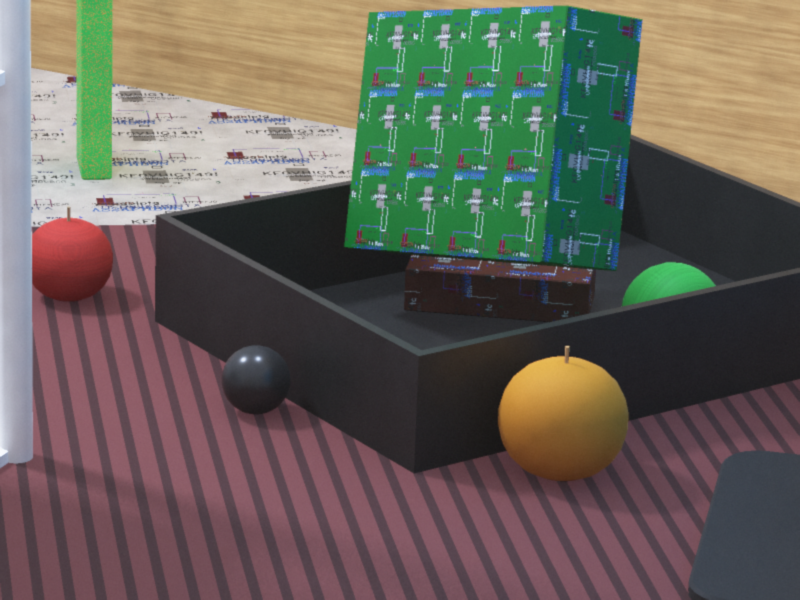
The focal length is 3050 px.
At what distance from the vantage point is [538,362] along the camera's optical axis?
71.03 inches

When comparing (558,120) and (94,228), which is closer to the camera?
(558,120)

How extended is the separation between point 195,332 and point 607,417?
34.1cm

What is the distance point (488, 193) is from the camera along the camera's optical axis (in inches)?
75.73

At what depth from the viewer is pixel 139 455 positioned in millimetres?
1825

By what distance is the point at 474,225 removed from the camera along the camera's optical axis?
1.933 m

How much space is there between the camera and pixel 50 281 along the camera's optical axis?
2046 mm

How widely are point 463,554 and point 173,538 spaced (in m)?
0.163

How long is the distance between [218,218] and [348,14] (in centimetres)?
330.2

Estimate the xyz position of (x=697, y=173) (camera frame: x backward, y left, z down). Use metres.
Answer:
(-2.166, -0.212, -0.090)

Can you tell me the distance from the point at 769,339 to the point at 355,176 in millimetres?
302

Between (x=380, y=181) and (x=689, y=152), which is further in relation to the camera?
(x=689, y=152)

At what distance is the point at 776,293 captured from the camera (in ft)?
6.390

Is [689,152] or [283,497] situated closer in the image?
[283,497]

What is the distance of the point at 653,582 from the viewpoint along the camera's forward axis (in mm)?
1682

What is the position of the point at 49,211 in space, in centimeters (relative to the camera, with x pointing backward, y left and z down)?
(-488.0, 56.1, -14.2)

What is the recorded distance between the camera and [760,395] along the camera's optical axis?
6.412ft

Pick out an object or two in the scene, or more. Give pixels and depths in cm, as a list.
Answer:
- ball (255, 379): 186.8 cm
